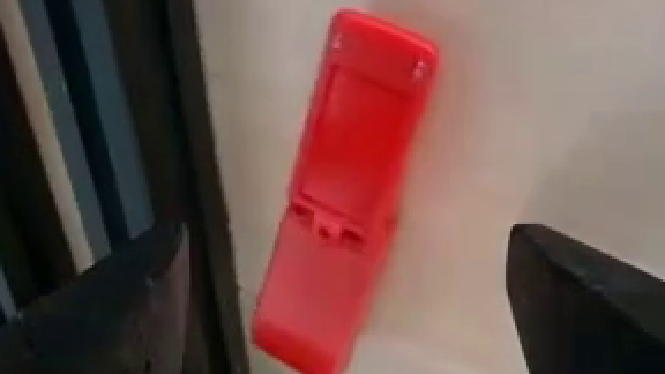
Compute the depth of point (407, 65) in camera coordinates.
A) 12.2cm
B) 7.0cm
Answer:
A
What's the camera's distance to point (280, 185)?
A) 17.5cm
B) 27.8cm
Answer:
A
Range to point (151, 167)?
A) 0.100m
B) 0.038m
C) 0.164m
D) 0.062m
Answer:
C
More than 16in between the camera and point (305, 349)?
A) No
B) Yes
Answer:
A
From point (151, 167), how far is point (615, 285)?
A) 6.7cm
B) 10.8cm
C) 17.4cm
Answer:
B
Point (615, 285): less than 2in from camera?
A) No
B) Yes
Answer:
A
